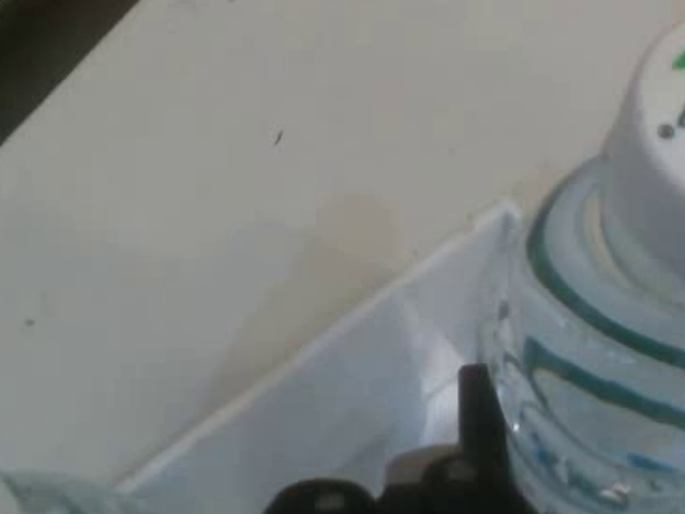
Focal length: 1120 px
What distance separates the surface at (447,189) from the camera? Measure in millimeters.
The surface at (447,189) sits about 413 millimetres away.
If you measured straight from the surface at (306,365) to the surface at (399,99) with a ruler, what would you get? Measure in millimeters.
I get 169 millimetres.
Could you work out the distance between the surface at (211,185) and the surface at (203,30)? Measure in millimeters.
Around 78 millimetres.
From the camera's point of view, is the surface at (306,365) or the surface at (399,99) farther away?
Probably the surface at (399,99).
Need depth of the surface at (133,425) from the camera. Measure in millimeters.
The camera is 381 millimetres from the surface at (133,425).
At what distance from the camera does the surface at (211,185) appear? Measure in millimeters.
The camera is 427 millimetres from the surface at (211,185).
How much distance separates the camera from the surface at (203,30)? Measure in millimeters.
Its depth is about 468 millimetres.
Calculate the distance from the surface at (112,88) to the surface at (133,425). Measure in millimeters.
About 146 millimetres.
